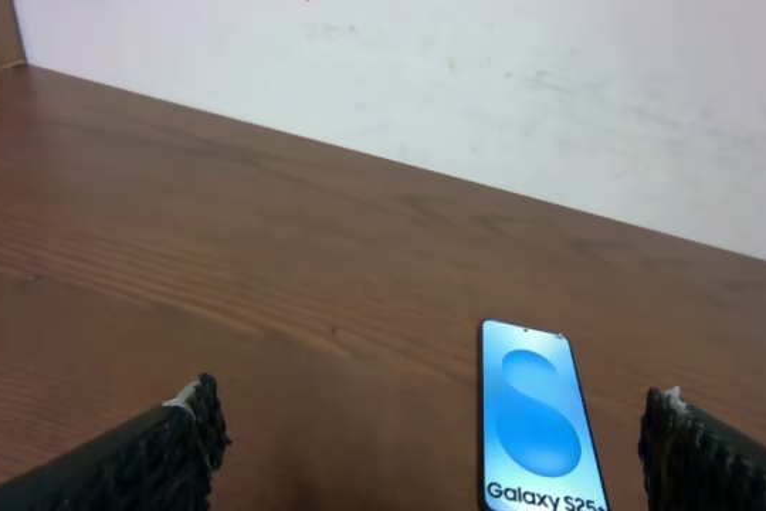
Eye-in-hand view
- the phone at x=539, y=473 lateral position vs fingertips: 0.060 m to the right
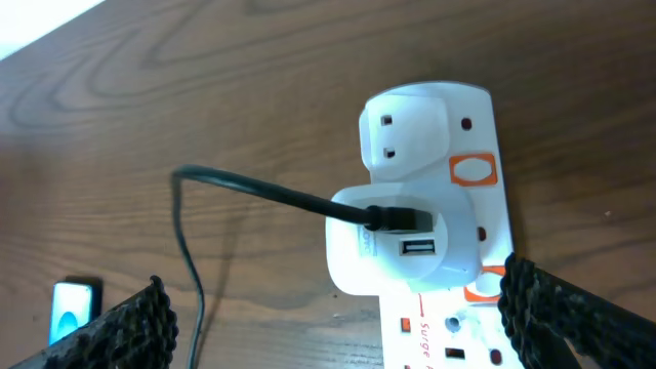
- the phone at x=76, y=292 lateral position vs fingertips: 0.251 m to the left
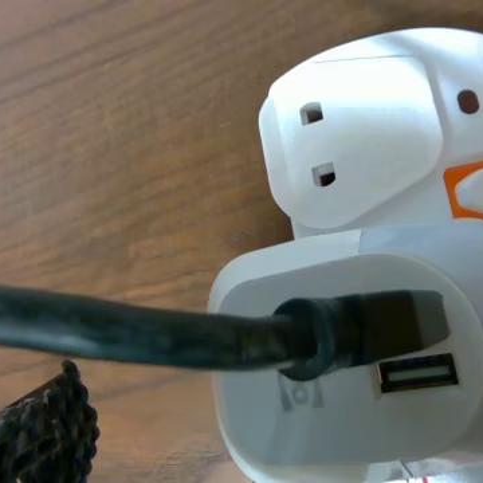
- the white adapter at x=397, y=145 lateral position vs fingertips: 0.027 m to the right
